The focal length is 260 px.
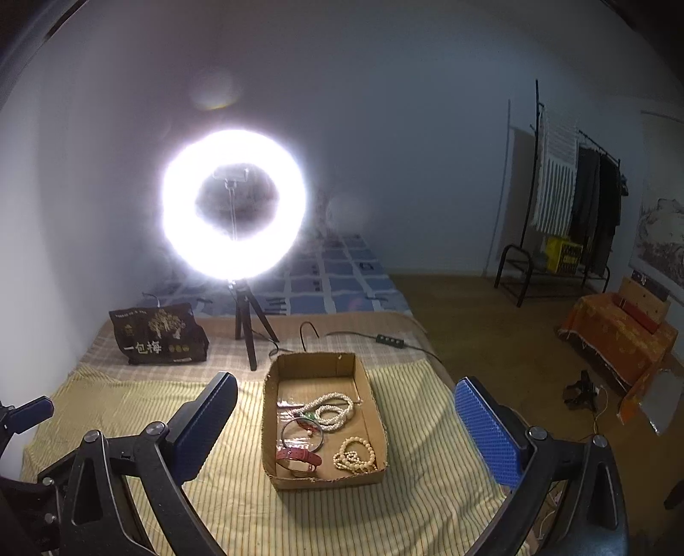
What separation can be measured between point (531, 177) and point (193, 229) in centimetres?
245.5

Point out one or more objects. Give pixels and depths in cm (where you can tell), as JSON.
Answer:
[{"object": "yellow striped cover", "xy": [240, 505], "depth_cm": 26.6}, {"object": "long white bead strand", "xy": [331, 413]}, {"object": "dark bangle", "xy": [302, 434]}, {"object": "cardboard box", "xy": [267, 428], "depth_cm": 35.7}, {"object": "cream bead bracelet", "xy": [355, 456]}, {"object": "red watch strap", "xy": [299, 456], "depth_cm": 30.0}]

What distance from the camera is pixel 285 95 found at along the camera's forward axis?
131.1cm

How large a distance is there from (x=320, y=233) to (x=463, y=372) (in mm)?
923

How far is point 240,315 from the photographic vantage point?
53.3cm

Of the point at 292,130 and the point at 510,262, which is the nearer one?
the point at 292,130

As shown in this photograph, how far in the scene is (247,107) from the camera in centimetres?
131.2

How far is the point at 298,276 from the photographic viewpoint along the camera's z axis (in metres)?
1.042

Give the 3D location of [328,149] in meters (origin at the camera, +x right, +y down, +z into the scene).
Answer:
(-0.104, -0.963, 1.523)

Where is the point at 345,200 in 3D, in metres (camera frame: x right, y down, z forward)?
(0.005, -0.648, 1.689)

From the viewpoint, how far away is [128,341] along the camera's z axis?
459 millimetres

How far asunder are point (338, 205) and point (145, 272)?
126.5 cm

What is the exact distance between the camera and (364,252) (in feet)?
4.523

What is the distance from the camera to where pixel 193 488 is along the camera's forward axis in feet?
0.887

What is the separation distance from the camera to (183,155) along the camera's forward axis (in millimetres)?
336

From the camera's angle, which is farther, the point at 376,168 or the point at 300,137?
the point at 376,168

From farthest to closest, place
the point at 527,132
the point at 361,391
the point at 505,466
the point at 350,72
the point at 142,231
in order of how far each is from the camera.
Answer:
1. the point at 527,132
2. the point at 350,72
3. the point at 142,231
4. the point at 361,391
5. the point at 505,466

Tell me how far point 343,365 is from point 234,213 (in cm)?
36.3
